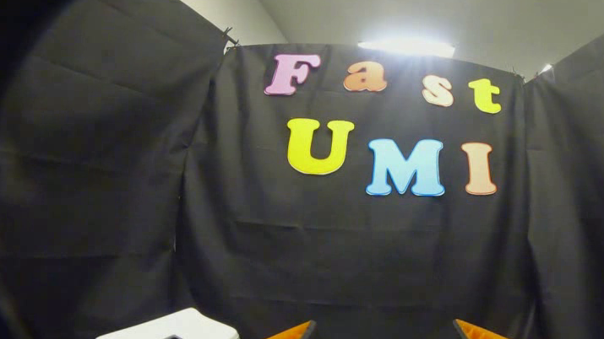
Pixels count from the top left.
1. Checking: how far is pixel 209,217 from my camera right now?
about 1281 millimetres
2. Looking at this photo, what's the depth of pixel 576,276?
about 542 millimetres
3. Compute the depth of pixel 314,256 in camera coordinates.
about 1181 millimetres
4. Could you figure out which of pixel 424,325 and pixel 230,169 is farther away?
pixel 230,169
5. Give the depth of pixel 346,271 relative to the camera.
about 1125 millimetres
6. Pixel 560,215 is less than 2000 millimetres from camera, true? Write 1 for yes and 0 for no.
1
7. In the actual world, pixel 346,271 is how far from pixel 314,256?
about 163 millimetres
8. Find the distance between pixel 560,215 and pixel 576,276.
about 326 millimetres
